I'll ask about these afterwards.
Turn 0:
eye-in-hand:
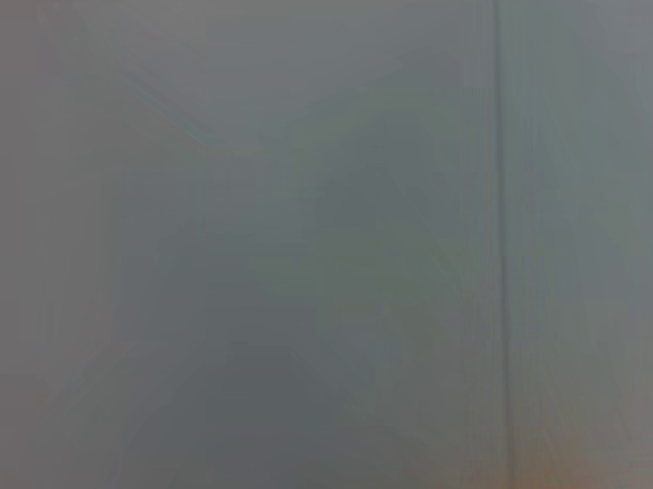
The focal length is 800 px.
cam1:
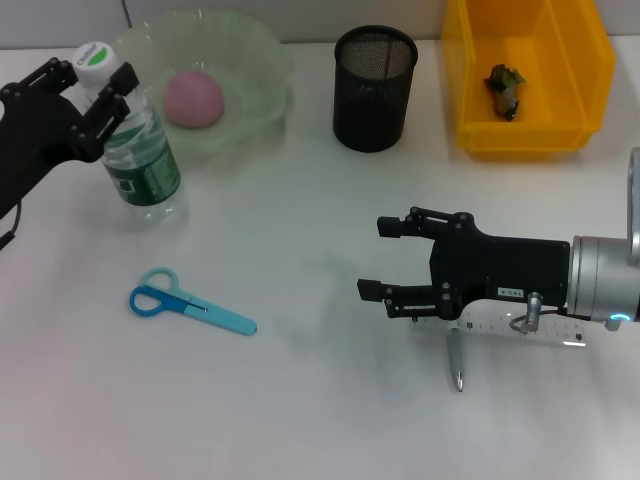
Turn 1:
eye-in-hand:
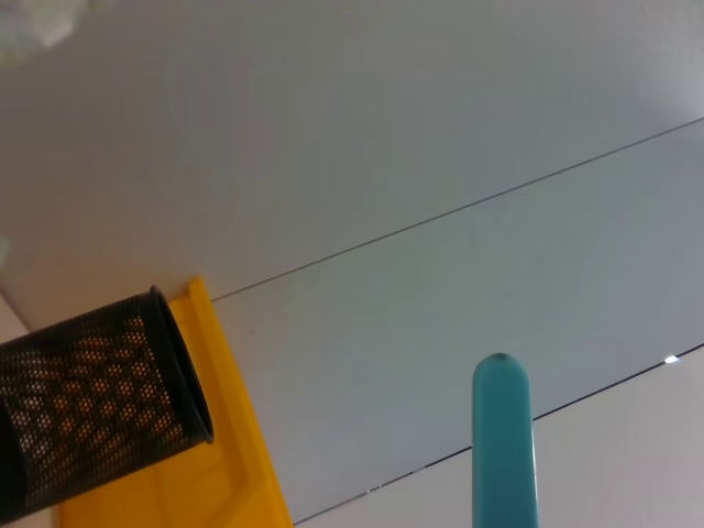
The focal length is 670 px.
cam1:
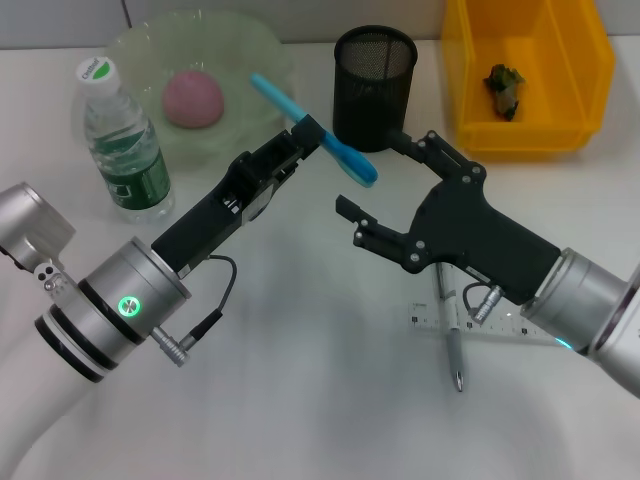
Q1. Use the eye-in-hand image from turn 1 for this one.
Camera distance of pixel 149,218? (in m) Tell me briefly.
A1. Roughly 0.451m.

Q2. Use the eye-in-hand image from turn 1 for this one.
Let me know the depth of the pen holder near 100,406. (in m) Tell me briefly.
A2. Somewhere near 0.293m.

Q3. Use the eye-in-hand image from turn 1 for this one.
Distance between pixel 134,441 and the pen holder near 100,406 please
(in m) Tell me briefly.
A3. Somewhere around 0.022m.

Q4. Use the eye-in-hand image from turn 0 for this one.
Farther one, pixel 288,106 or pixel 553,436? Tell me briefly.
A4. Pixel 553,436, I'd say.

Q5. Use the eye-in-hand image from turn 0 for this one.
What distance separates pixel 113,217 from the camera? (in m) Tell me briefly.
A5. Somewhere near 0.409m.

